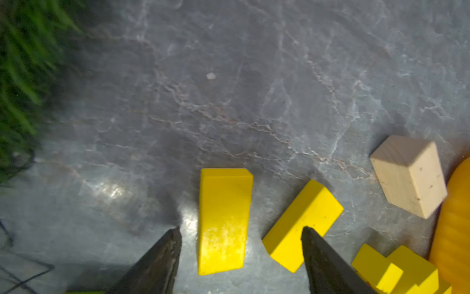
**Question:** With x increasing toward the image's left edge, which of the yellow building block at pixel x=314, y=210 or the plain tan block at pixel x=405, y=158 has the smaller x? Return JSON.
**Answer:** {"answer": "the plain tan block"}

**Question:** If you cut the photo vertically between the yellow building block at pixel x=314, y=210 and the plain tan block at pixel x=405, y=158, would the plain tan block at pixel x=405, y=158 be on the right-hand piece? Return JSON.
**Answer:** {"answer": "yes"}

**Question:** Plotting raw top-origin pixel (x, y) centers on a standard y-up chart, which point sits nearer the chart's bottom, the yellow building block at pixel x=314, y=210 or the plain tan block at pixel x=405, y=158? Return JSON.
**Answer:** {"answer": "the plain tan block"}

